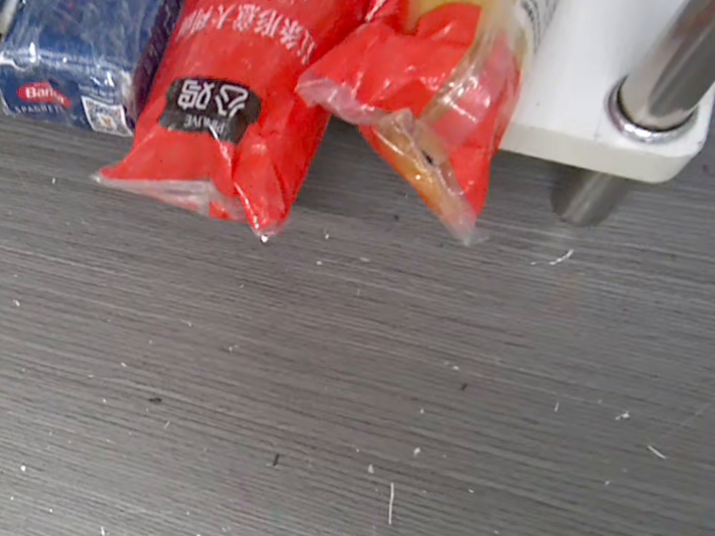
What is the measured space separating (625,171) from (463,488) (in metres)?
0.13

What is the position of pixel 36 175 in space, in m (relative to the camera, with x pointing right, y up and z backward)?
(-0.178, 0.050, -0.350)

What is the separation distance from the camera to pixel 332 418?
31.4cm

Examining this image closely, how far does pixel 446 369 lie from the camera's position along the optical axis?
33.0 cm

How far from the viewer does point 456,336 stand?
0.34 metres

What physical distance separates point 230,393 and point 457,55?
0.528 feet

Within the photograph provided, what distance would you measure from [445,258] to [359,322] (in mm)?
51

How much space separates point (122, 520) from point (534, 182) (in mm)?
250

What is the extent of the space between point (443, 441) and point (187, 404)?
11.6 centimetres

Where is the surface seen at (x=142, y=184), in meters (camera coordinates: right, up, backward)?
(-0.086, 0.031, -0.260)

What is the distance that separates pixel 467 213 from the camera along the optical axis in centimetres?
26.5

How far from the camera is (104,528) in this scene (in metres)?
0.28

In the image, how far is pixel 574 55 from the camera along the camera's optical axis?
12.64 inches

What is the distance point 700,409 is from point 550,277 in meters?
0.08

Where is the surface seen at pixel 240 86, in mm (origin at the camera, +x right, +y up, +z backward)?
(-44, 61, -250)

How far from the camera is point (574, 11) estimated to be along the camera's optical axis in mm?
330

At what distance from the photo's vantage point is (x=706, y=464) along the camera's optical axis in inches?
12.84

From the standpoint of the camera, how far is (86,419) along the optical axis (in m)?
0.30
